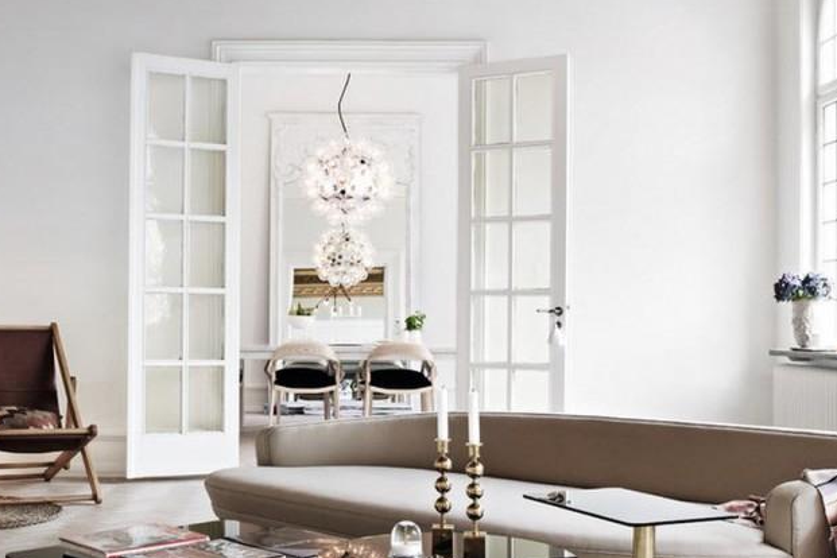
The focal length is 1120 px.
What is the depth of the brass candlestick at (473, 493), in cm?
315.6
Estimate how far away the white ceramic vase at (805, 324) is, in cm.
659.4
